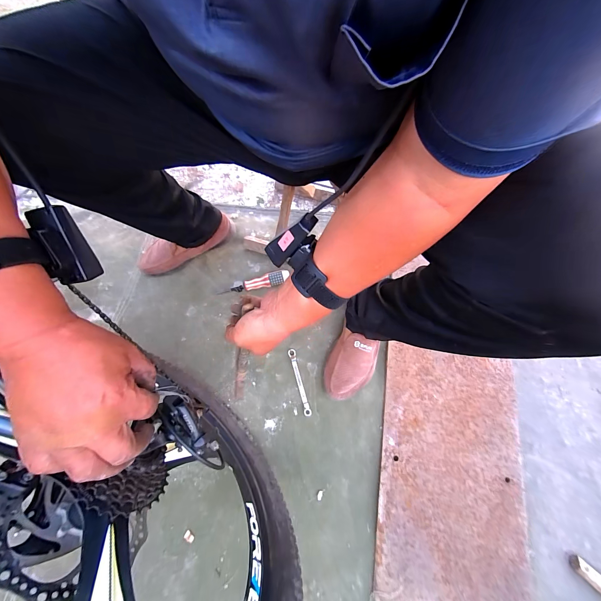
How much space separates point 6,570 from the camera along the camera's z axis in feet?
0.788

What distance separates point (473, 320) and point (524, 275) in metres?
0.065

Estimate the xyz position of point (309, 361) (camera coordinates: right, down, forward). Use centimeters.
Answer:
(2.0, 13.6, 60.8)

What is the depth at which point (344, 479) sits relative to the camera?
527mm

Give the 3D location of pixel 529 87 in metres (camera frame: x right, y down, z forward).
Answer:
(0.103, -0.095, 0.123)

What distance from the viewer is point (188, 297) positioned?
66.8 cm

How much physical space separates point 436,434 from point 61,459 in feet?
1.888

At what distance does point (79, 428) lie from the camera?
0.213 meters

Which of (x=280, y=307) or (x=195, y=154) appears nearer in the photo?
(x=280, y=307)

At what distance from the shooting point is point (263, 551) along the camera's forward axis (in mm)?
364

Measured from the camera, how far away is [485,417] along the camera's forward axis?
0.542 meters

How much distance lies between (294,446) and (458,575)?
0.334 meters

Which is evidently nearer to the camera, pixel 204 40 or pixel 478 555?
pixel 204 40

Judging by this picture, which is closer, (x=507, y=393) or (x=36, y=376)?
(x=36, y=376)

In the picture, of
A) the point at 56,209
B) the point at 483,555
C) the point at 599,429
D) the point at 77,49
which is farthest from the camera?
the point at 599,429

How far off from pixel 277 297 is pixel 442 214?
0.652 ft

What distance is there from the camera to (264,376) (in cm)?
59.9

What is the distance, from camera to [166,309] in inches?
26.28

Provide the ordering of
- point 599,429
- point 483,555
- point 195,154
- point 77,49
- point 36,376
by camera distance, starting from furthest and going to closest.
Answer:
point 599,429
point 483,555
point 195,154
point 77,49
point 36,376

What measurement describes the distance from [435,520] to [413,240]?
53.2 cm

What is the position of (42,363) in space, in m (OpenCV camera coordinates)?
(-0.196, 0.048, 0.208)

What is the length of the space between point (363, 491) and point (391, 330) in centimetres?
32.1

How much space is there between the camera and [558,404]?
554 mm
